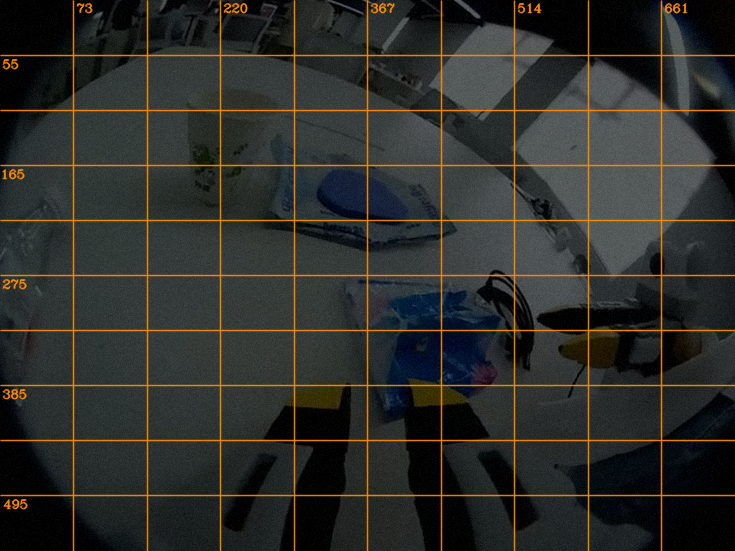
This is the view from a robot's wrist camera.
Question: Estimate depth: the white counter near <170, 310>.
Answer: 11.3 centimeters

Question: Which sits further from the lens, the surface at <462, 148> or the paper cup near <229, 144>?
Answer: The surface at <462, 148>

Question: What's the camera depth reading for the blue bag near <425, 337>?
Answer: 16.5 centimeters

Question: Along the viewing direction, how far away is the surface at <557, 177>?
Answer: 172.6 centimeters

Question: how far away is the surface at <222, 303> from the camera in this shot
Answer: 13.5 centimeters

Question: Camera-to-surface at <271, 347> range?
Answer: 13.7 centimeters

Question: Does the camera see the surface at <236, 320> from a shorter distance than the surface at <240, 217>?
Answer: Yes

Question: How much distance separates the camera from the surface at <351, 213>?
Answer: 23.2 centimeters

